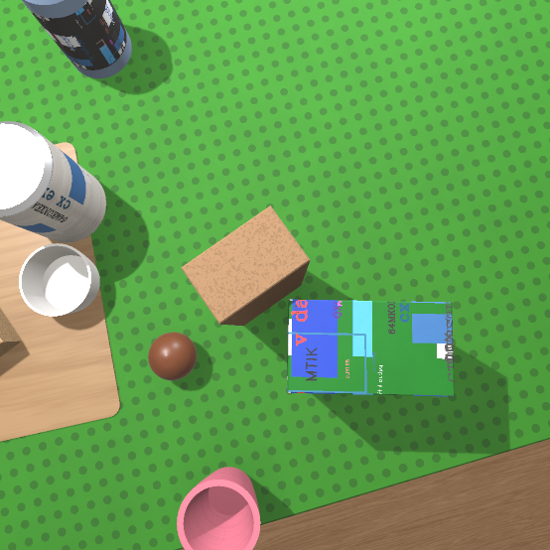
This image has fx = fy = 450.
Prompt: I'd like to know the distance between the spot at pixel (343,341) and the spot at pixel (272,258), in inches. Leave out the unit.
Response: 2.7

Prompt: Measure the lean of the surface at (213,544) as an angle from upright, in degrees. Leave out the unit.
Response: 8

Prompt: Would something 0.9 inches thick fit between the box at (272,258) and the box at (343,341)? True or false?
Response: false

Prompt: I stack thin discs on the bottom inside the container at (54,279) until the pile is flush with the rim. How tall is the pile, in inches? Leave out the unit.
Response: 1.1

